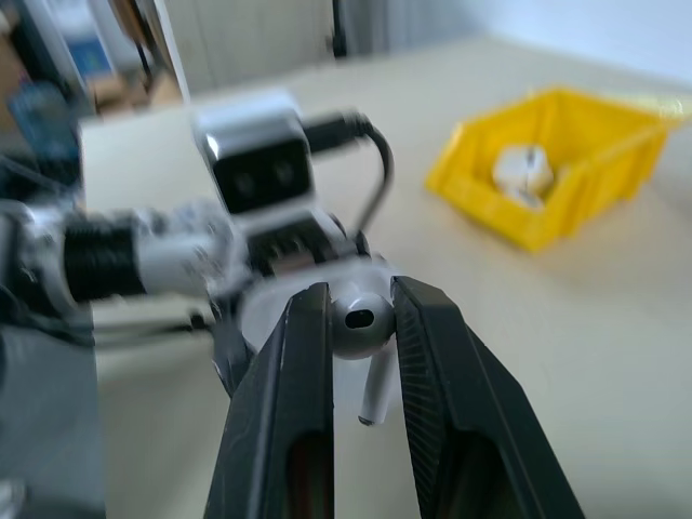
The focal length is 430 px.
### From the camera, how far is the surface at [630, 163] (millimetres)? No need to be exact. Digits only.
357

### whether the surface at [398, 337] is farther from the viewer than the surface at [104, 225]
No.

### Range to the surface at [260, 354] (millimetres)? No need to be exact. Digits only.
71

